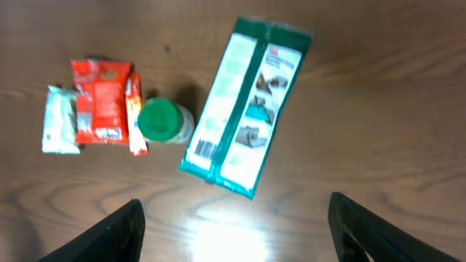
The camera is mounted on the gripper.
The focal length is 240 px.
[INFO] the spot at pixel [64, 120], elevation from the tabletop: 2.7 centimetres.
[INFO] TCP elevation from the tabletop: 31.1 centimetres.
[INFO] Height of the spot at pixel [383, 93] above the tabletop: 0.0 centimetres.
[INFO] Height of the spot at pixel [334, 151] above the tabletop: 0.0 centimetres.
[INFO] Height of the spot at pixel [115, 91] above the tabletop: 2.8 centimetres.
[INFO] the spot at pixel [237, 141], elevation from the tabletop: 1.7 centimetres.
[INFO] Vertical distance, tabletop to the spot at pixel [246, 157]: 1.7 centimetres.
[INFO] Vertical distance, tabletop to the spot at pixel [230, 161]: 1.6 centimetres.
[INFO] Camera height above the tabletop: 40.7 centimetres.
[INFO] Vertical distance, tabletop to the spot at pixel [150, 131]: 8.4 centimetres.
